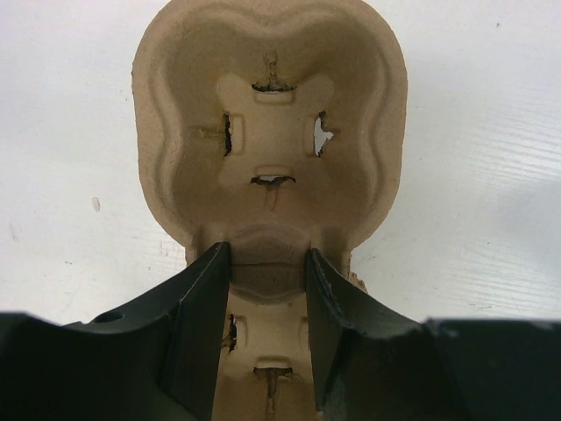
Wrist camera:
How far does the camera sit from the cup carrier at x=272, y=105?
168mm.

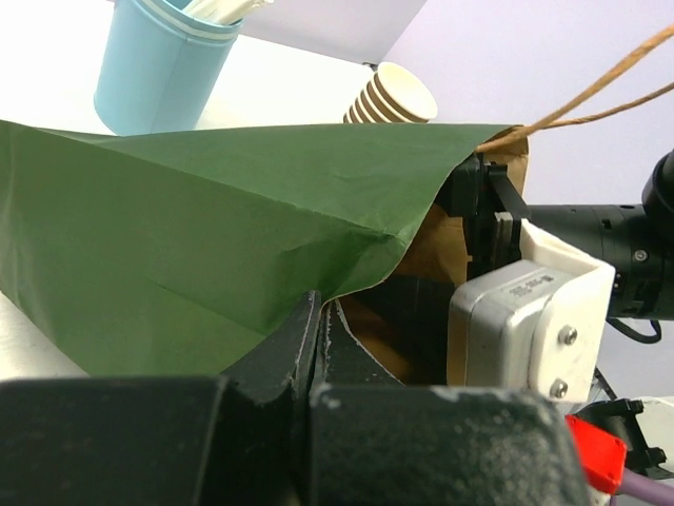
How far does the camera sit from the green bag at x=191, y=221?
168mm.

